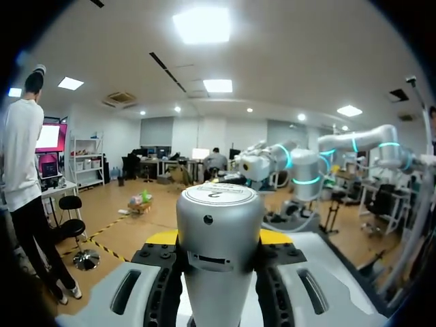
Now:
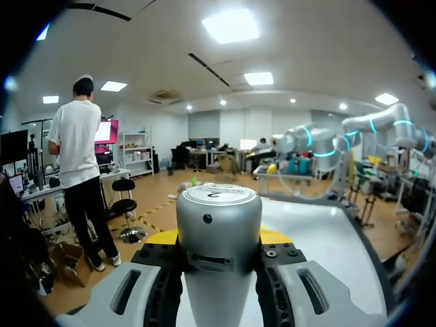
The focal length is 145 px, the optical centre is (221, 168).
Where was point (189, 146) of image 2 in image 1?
[140, 155]
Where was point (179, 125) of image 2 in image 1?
[131, 131]
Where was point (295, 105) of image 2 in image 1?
[251, 114]
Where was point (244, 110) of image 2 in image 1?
[199, 118]
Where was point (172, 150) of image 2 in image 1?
[123, 158]
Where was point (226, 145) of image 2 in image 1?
[178, 154]
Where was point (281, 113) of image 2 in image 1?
[236, 122]
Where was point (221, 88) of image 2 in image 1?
[177, 93]
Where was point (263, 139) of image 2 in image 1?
[217, 149]
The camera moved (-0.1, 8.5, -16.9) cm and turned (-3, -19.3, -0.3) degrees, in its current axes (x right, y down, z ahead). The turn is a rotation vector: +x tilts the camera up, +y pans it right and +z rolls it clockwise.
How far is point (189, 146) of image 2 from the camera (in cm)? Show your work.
Match in image 1: (140, 155)
Lens distortion: too large to triangulate
Depth ≈ 585.9 cm
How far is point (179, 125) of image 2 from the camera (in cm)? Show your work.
Match in image 1: (131, 131)
Lens distortion: too large to triangulate
Depth ≈ 568.6 cm
